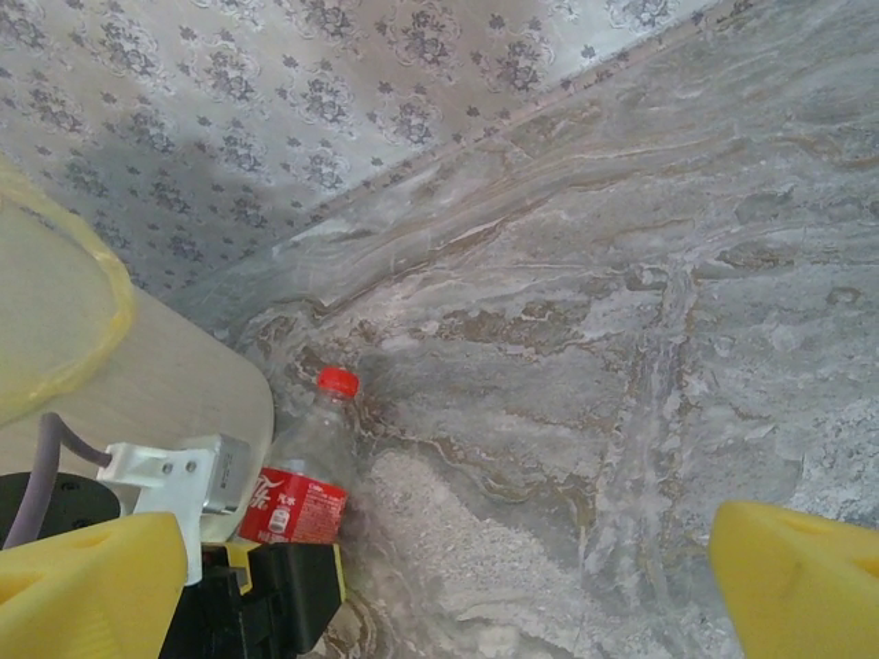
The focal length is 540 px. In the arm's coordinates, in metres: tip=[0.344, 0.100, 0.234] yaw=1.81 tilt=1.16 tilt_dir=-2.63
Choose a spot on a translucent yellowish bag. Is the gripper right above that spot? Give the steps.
Translucent yellowish bag: at (65, 287)
Where the gripper would land: (699, 649)
Gap right in the picture ≈ -0.281 m
Gap up in the picture ≈ 0.197 m
Picture right, in the arm's axes = (cos(yaw), sin(yaw)) = (cos(1.81), sin(1.81)) = (-0.237, 0.972)
Picture up, in the arm's axes = (-sin(yaw), cos(yaw)) = (-0.972, -0.237)
Move = gap right × picture right + gap up × picture up = -0.281 × (-0.237, 0.972) + 0.197 × (-0.972, -0.237) = (-0.125, -0.320) m
New position = tip + move = (0.344, 0.100) + (-0.125, -0.320) = (0.219, -0.220) m
Distance to move = √((-0.125)² + (-0.320)²) = 0.344 m
Lined up (within 0.02 m)? 0.344 ≥ 0.02, so no
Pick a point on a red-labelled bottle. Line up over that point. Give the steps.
Red-labelled bottle: at (319, 490)
Where the gripper would land: (699, 649)
Gap right in the picture ≈ -0.206 m
Gap up in the picture ≈ 0.103 m
Picture right, in the arm's axes = (cos(yaw), sin(yaw)) = (cos(1.81), sin(1.81)) = (-0.237, 0.972)
Picture up, in the arm's axes = (-sin(yaw), cos(yaw)) = (-0.972, -0.237)
Move = gap right × picture right + gap up × picture up = -0.206 × (-0.237, 0.972) + 0.103 × (-0.972, -0.237) = (-0.051, -0.225) m
New position = tip + move = (0.344, 0.100) + (-0.051, -0.225) = (0.293, -0.125) m
Distance to move = √((-0.051)² + (-0.225)²) = 0.231 m
Lined up before the move (within 0.02 m)? 0.231 ≥ 0.02, so no
